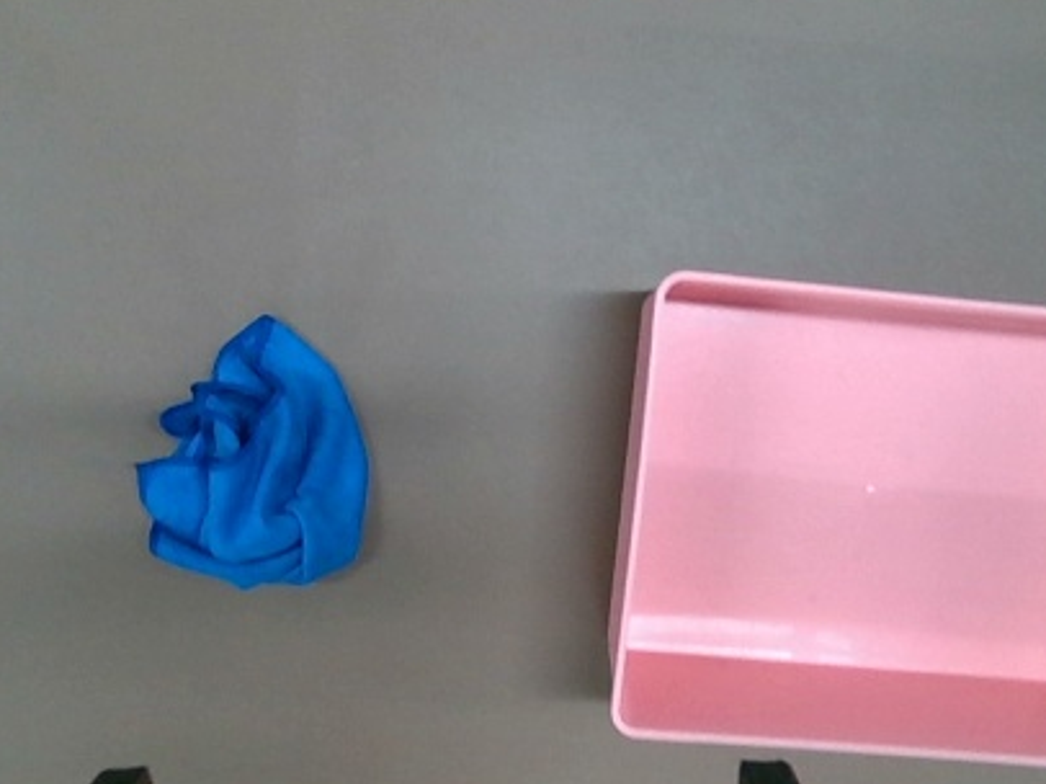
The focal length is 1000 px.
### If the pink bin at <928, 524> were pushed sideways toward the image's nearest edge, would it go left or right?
right

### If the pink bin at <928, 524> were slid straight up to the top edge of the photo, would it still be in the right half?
yes

